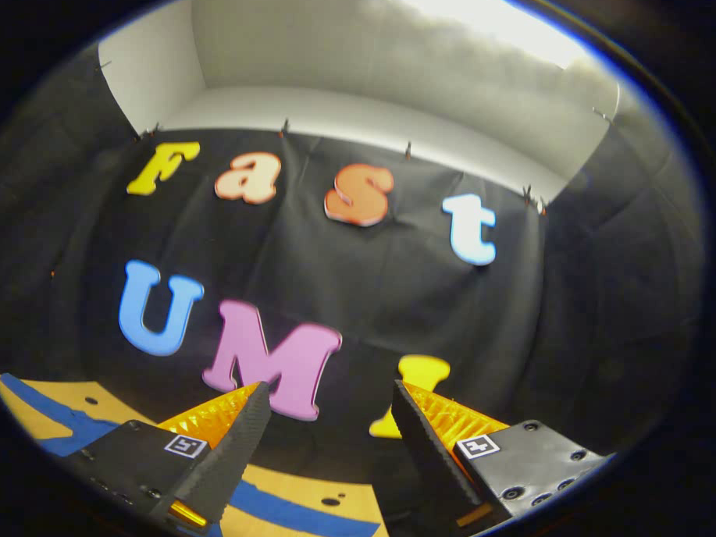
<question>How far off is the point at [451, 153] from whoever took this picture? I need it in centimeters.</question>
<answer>About 117.7 centimeters.</answer>
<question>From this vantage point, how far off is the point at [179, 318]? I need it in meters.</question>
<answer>About 0.606 meters.</answer>
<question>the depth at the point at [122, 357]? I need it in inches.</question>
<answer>About 20.7 inches.</answer>
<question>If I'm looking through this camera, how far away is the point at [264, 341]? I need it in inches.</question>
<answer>About 24.0 inches.</answer>
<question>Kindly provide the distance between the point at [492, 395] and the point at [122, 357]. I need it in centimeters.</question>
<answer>About 126.5 centimeters.</answer>
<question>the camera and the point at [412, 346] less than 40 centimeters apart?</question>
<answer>No.</answer>
